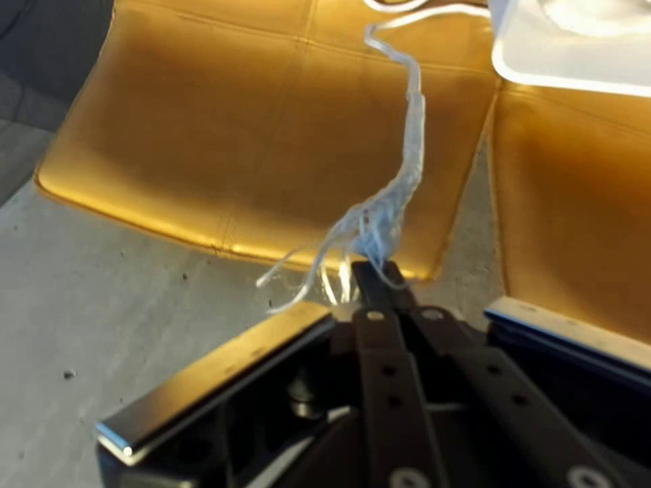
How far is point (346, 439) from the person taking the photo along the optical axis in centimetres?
8.6

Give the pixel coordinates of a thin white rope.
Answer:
[414,135]

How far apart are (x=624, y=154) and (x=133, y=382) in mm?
533

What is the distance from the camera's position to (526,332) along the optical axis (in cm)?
12.4

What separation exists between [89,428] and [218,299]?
0.550 ft

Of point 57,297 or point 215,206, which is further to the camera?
point 57,297

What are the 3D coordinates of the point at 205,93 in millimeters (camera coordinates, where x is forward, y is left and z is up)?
(488, 120, 150)

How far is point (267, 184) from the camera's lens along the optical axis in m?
0.44

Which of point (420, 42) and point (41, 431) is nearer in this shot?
point (41, 431)

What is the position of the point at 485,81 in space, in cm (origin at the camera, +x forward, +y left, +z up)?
(50.6, -15.8, 16.1)

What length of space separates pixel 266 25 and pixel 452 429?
52.0 cm

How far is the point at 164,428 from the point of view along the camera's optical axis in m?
0.09

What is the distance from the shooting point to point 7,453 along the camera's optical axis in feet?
1.23

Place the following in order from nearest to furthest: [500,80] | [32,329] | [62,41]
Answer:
[32,329] < [500,80] < [62,41]

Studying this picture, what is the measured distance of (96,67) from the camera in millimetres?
488

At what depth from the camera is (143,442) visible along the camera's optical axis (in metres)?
0.08

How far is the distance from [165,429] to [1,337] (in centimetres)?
44.5

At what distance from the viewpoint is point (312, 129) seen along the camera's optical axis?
478 mm
